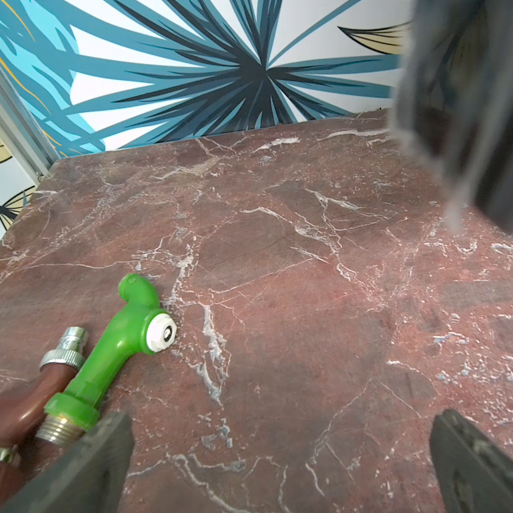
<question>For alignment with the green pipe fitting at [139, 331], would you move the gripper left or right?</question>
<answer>Pretty sure it's left.</answer>
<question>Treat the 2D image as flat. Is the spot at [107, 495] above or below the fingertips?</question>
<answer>The spot at [107, 495] appears below the fingertips in the 2D image.</answer>
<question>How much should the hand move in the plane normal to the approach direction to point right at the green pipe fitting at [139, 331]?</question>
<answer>Move the gripper 3.4 inches left and 1.7 inches down.</answer>
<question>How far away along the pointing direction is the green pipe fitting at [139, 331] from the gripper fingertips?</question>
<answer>About 3.5 inches along the axis.</answer>
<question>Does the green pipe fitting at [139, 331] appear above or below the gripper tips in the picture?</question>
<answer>In the picture, the green pipe fitting at [139, 331] is above the gripper tips.</answer>
